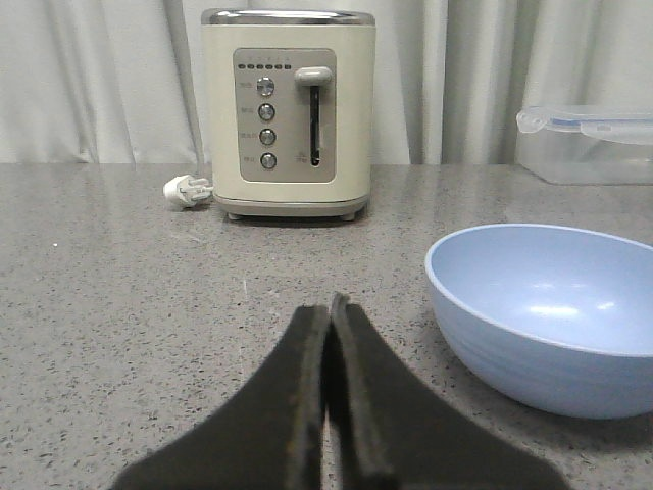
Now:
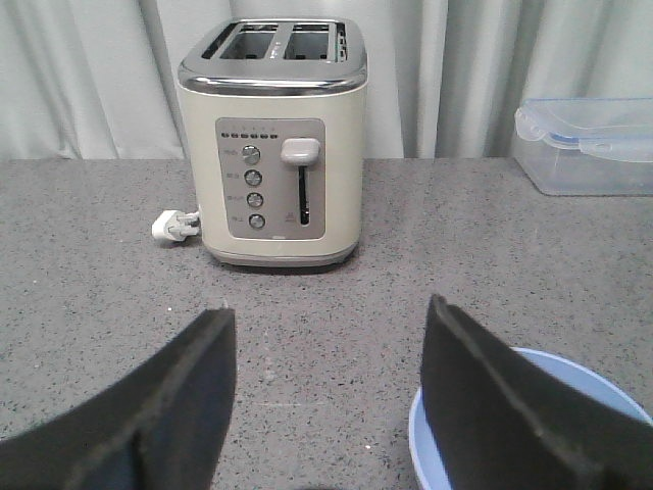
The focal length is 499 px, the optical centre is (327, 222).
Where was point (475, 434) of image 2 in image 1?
on the gripper
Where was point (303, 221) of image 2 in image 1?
[314, 161]
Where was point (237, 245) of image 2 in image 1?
[248, 190]
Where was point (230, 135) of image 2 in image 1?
[246, 66]
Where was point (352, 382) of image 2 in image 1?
[364, 291]
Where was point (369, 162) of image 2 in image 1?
[377, 167]
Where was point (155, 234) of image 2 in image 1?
[167, 193]
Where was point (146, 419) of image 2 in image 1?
on the gripper
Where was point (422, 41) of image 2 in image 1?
[425, 50]
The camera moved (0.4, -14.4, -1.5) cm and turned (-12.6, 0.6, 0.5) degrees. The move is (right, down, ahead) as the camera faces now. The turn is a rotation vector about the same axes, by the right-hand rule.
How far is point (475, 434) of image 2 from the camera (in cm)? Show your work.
Match in image 1: it moves with the camera, so can't triangulate
Depth by eye ≈ 8.8 cm
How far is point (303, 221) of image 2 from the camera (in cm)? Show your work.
Match in image 1: (314, 161)
Lens distortion: small
Without the rotation = (314, 161) rotated by (12.6, -0.6, -0.5) degrees = (307, 45)
Parallax in y = 45 − 221 = -176 px
Pixels from centre = 45 − 222 = -177 px
Depth = (focal length × move down − pixels from centre × move ahead) / parallax = (499 × (-14.4) − (-177) × (-1.5)) / (-176) = (-7185.6 − 265.5) / (-176) = -7451.1 / (-176) = 42.3 cm
